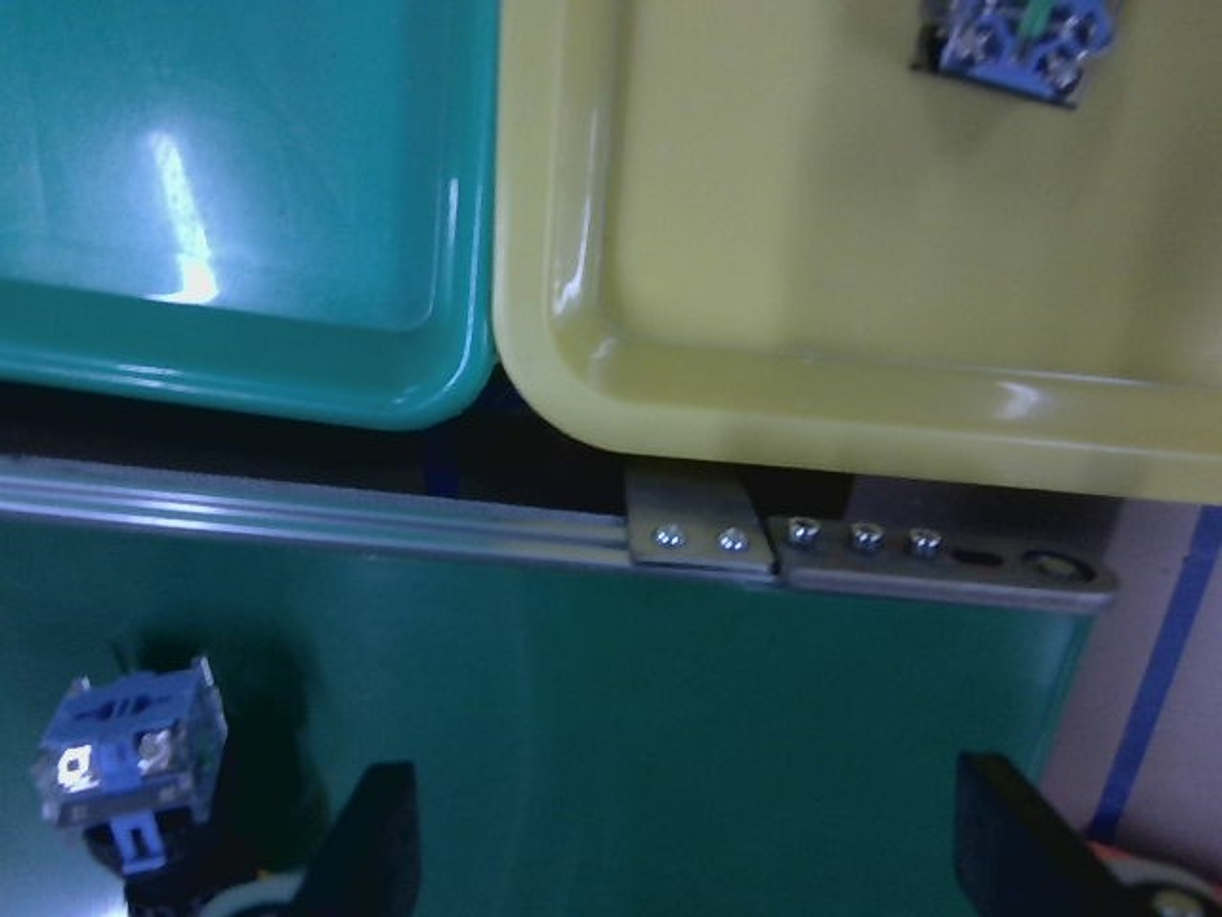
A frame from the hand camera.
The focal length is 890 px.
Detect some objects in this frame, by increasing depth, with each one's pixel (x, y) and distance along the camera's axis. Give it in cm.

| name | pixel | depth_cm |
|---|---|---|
| blue electrical contact block | [121, 755] | 19.4 |
| blue electrical contact block | [1043, 50] | 19.6 |
| metal bracket | [831, 556] | 20.5 |
| metal bracket | [680, 514] | 22.3 |
| teal plastic tray | [277, 207] | 23.7 |
| yellow plastic tray | [728, 230] | 23.8 |

